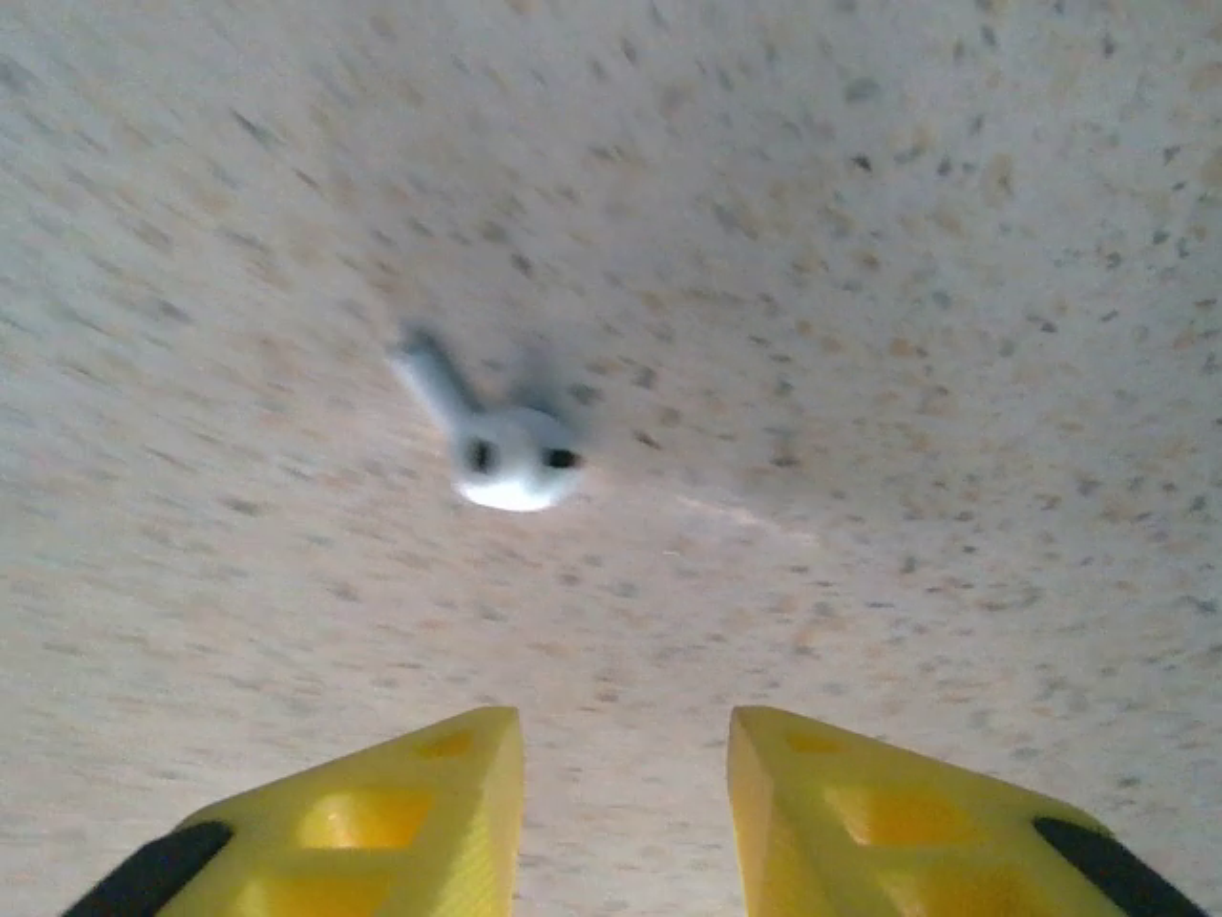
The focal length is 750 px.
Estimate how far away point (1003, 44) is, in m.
0.09
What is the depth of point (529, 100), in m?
0.10
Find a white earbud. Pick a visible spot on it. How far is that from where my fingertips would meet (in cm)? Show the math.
Where the fingertips would meet: pixel (624, 744), depth ≈ 9.3 cm
White earbud: pixel (516, 459), depth ≈ 11.1 cm
Forward = object depth - fingertip depth = 11.1 - 9.3 = 1.8 cm
Right of the fingertips ≈ -1.6 cm
Down from the fingertips ≈ -3.6 cm
Distance = √(forward² + right² + down²) = √(1.8² + (-1.6)² + (-3.6)²) = 4.3 cm
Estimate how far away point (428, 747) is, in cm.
7.8
